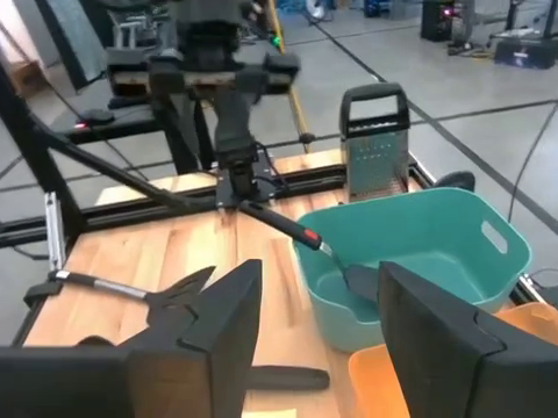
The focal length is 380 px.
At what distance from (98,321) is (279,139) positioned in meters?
2.638

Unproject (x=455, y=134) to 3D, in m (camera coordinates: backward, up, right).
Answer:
(-2.787, 0.562, 1.325)

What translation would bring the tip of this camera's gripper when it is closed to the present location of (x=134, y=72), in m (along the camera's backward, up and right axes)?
(-0.241, 0.145, -0.146)

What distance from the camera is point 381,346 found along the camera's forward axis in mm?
419

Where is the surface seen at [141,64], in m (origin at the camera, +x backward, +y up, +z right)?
(-0.341, 0.130, -0.123)

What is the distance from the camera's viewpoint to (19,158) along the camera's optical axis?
3.543 metres

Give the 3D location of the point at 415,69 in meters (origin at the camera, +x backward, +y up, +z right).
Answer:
(-4.166, 1.564, 1.531)

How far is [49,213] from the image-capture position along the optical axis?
2.427 feet

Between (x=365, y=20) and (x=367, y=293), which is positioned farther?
(x=365, y=20)

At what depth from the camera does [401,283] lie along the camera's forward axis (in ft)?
0.286

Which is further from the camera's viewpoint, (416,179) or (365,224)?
(416,179)

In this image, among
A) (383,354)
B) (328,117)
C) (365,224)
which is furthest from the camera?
(328,117)

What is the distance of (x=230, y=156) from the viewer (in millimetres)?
724

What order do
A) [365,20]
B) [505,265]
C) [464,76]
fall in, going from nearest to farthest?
[505,265] → [464,76] → [365,20]

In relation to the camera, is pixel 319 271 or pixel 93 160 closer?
pixel 319 271

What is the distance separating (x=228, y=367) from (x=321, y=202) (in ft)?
2.353

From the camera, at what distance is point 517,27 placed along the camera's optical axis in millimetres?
4481

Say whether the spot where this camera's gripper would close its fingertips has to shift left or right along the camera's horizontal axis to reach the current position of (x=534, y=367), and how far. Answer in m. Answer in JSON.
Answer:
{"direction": "right", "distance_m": 0.022}

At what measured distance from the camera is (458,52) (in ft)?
14.540

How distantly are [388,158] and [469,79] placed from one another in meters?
3.673

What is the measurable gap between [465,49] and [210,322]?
530.7 centimetres

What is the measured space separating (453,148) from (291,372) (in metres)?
2.567

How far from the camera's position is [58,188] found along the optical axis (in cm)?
74.4

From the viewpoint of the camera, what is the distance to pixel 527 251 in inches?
17.23

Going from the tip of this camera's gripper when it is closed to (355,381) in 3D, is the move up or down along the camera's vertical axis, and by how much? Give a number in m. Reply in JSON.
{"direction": "down", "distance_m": 0.170}

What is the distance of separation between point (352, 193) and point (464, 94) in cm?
328.5

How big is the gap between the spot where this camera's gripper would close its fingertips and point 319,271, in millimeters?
487
